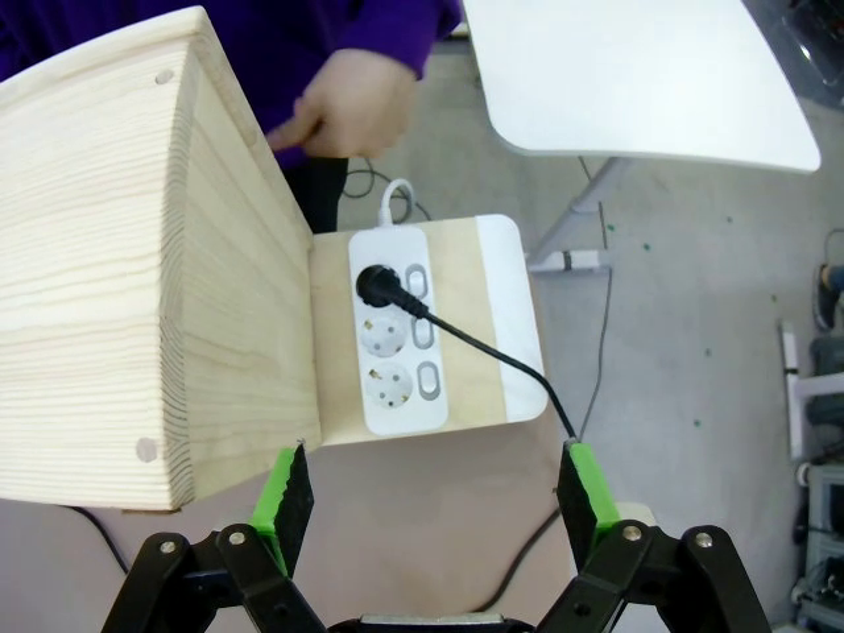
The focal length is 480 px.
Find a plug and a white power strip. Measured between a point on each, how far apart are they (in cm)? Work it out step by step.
Plug: pixel (379, 289), depth ≈ 39.5 cm
White power strip: pixel (400, 356), depth ≈ 39.1 cm
Gap across the image ≈ 5.8 cm
Depth gap = 39.5 − 39.1 = 0.4 cm
Straight-line distance = √(gap across the image² + depth gap²) = √(5.8² + 0.4²) = 5.8 cm
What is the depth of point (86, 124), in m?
0.148
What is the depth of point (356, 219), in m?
1.442
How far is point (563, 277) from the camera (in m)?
1.448
